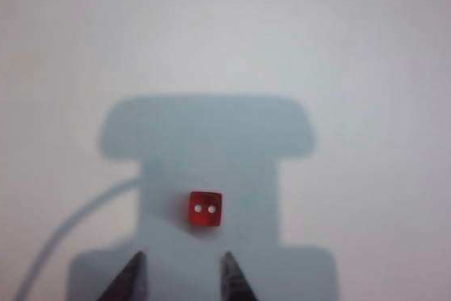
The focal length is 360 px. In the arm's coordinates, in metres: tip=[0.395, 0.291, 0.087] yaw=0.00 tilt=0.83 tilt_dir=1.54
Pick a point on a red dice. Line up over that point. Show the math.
Red dice: pixel (206, 204)
Where the gripper would land: (192, 239)
Offset right in the picture ≈ 0.005 m
Offset up in the picture ≈ 0.013 m
Picture right, in the arm's axes = (cos(yaw), sin(yaw)) = (cos(0.00), sin(0.00)) = (1.000, 0.000)
Picture up, in the arm's axes = (-sin(yaw), cos(yaw)) = (0.000, 1.000)
Move = offset right × picture right + offset up × picture up = 0.005 × (1.000, 0.000) + 0.013 × (0.000, 1.000) = (0.005, 0.013) m
New position = tip + move = (0.395, 0.291) + (0.005, 0.013) = (0.400, 0.304) m
Distance to move = √(0.005² + 0.013²) = 0.014 m
Already lined up (within 0.02 m)? 0.014 < 0.02, so yes
